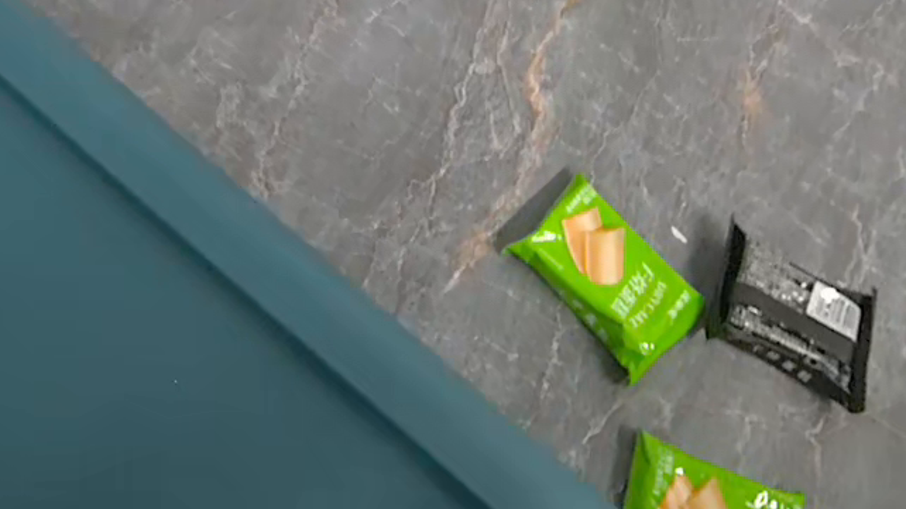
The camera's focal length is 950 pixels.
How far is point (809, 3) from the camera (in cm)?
50.7
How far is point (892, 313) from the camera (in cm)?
44.1
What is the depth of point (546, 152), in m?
0.425
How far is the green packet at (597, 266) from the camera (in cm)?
37.5
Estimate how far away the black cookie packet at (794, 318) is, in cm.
42.2
